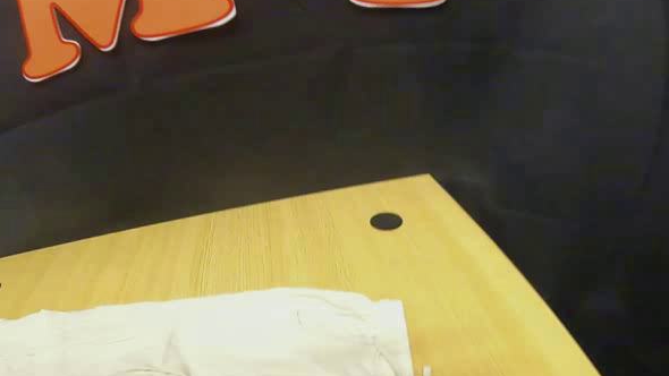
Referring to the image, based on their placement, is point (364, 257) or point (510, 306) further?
point (364, 257)

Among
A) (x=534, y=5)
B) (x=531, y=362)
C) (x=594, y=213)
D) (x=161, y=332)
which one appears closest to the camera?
(x=531, y=362)

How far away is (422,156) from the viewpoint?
632 mm

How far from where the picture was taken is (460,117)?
1.920 ft

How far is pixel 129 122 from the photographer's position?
1.533 feet

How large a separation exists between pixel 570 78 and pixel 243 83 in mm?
563

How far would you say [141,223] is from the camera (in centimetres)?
60.0

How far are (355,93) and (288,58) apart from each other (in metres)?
0.117

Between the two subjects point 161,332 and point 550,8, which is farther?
point 550,8

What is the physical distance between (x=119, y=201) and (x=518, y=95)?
72.4cm

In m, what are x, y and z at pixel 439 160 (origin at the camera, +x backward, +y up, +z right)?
(-0.643, 0.061, 0.191)

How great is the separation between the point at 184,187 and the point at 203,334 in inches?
11.65

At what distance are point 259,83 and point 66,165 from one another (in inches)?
13.91

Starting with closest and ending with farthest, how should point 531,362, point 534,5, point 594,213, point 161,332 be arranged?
1. point 531,362
2. point 161,332
3. point 534,5
4. point 594,213

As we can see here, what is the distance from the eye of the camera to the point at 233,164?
22.13 inches

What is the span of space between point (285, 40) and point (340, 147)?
220 mm

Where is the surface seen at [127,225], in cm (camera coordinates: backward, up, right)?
(-59.6, -7.0, -38.7)

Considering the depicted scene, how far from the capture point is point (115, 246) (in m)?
0.591

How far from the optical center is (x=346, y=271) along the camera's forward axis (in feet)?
1.554

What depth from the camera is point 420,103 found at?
55.5 cm

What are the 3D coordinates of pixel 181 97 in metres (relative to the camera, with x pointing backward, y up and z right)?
(-0.465, 0.150, -0.210)

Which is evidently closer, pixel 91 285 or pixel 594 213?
pixel 91 285

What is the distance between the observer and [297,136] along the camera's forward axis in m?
0.554
